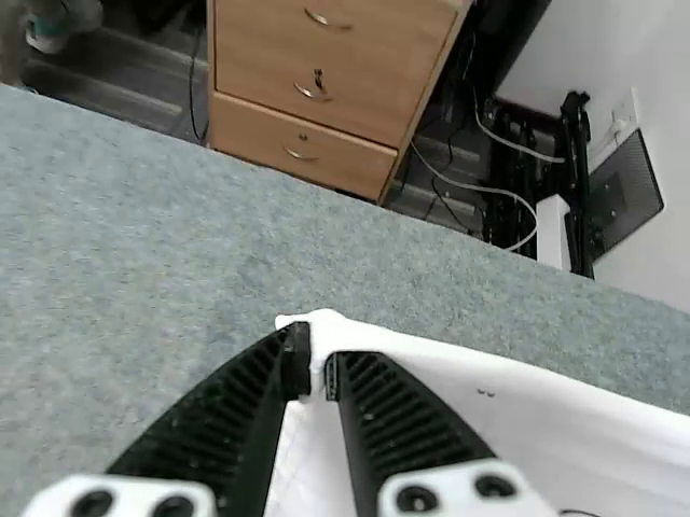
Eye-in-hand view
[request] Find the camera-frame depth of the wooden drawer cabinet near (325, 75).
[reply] 1.037 m
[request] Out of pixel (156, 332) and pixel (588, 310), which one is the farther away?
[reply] pixel (588, 310)
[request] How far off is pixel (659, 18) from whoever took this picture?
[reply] 1.045 m
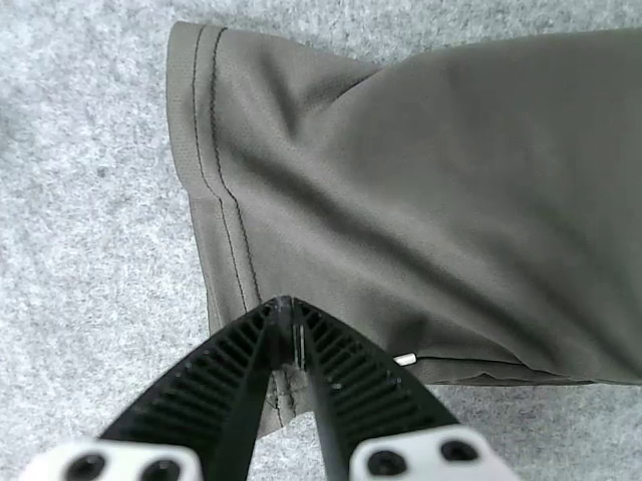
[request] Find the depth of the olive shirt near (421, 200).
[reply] 0.179 m
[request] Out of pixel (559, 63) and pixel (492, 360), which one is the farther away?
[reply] pixel (492, 360)
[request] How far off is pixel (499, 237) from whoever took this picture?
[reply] 0.183 m
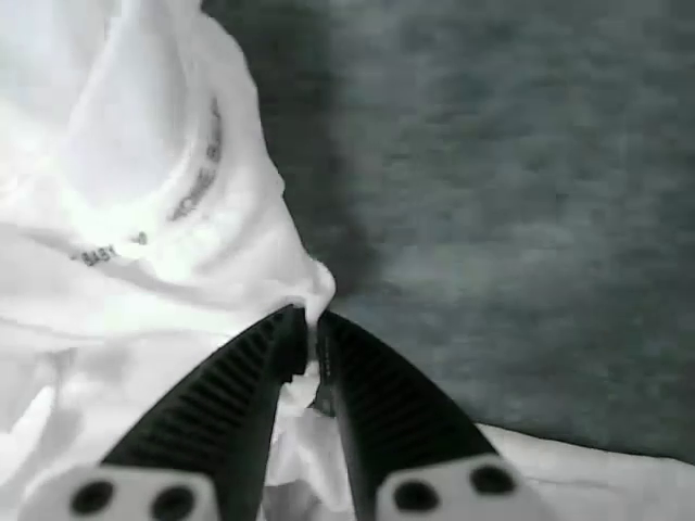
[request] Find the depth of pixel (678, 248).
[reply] 0.135 m
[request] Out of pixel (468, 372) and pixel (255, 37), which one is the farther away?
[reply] pixel (468, 372)
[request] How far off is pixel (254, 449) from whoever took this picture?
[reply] 0.092 m
